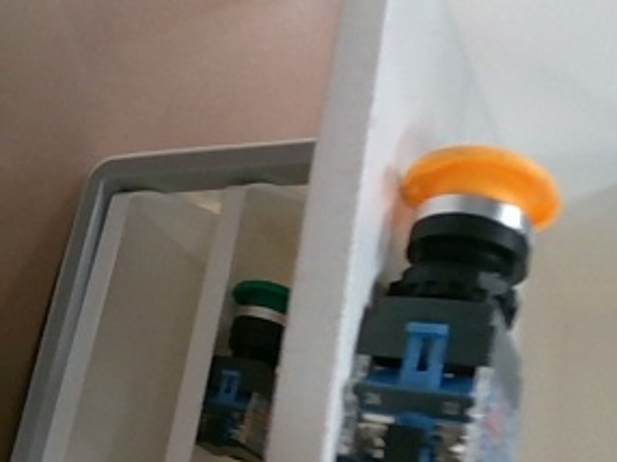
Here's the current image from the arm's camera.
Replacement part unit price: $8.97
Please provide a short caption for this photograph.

Push buttons in a divided container

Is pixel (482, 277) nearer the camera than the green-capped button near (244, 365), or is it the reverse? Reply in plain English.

Pixel (482, 277) is closest.

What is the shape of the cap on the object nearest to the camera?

Round, like a mushroom head

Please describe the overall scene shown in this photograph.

The photograph shows a tilted, slightly blurry view of two push-button switches with dark bodies and blue parts, one with an orange cap and one with a green cap. They are separated by pale dividers, and a light container with a grey rim is visible on the left. A plain brownish surface fills the upper left of the background.

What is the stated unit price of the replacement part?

The stated unit price of the replacement part is $8.97.

